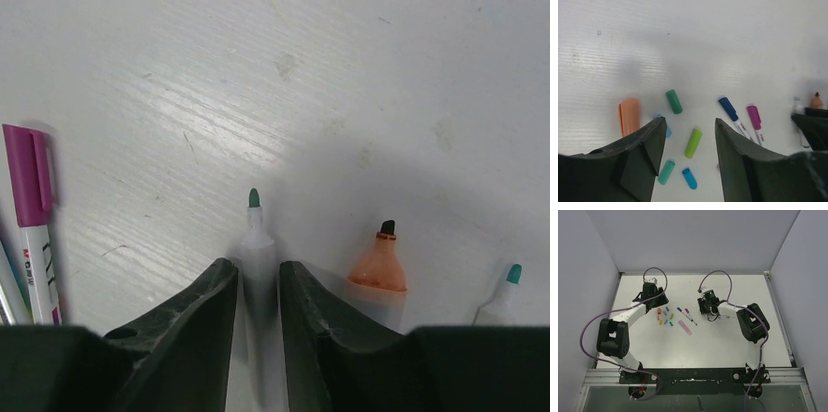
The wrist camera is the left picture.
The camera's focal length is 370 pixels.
What advance is still needed to bring the fingertips level with the magenta-capped pen @ (x=29, y=177)? Answer in centimeters. In the gripper's forward direction, the gap from the tips to the magenta-capped pen @ (x=29, y=177) measures 2.5 cm.
My fingers vs the magenta-capped pen @ (x=29, y=177): how far apart, left to right? Answer in centimeters. With respect to the gripper tips, the lateral displacement of the magenta-capped pen @ (x=29, y=177) is 9.1 cm to the left.
Should the end effector go left or right so it's aligned with the orange-tipped pen @ (x=377, y=268)? For alignment with the orange-tipped pen @ (x=377, y=268), the direction of travel is right.
Straight-line distance, gripper fingertips to the green-tipped pen @ (x=257, y=246)? Answer in centimeters. The distance from the fingertips to the green-tipped pen @ (x=257, y=246) is 1.1 cm.
